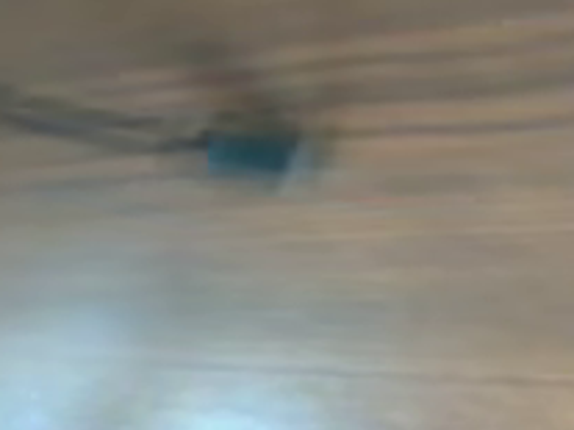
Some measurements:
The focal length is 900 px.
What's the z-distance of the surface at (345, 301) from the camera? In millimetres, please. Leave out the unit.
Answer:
278
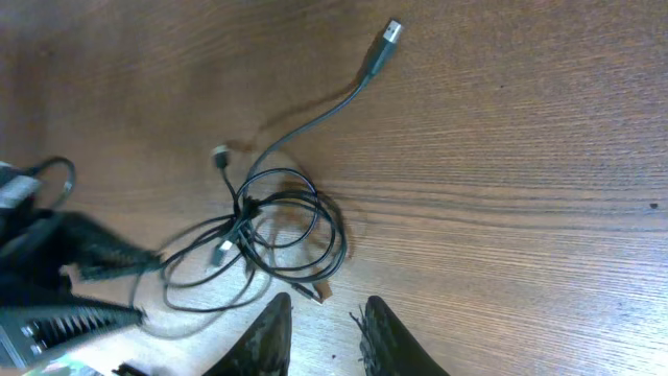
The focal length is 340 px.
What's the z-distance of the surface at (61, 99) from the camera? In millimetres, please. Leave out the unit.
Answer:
550
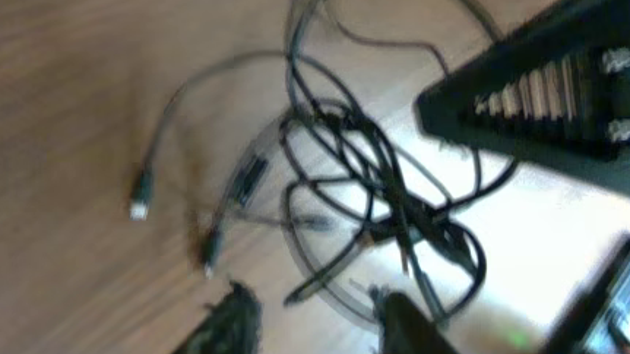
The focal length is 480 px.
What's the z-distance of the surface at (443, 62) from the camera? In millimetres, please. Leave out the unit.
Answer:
410
